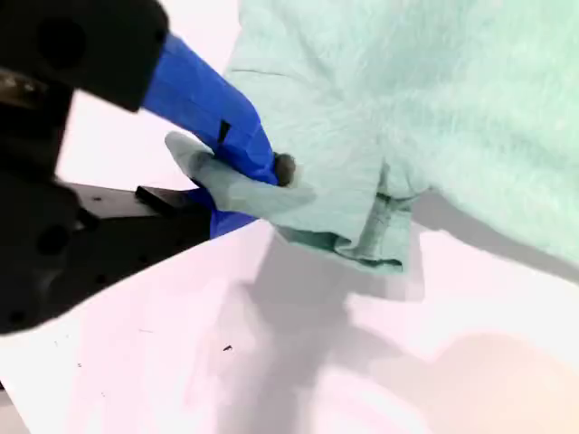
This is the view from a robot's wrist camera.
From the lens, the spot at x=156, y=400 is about 19.0 centimetres away.
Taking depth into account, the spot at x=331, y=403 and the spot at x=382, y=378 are 2.3 centimetres apart.
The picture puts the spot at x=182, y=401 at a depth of 18.0 centimetres.
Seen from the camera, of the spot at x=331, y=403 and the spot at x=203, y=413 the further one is the spot at x=203, y=413.
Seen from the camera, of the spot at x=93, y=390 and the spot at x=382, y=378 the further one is the spot at x=93, y=390.
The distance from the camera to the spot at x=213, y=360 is 17.2 centimetres.
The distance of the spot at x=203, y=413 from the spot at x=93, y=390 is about 8.8 centimetres.
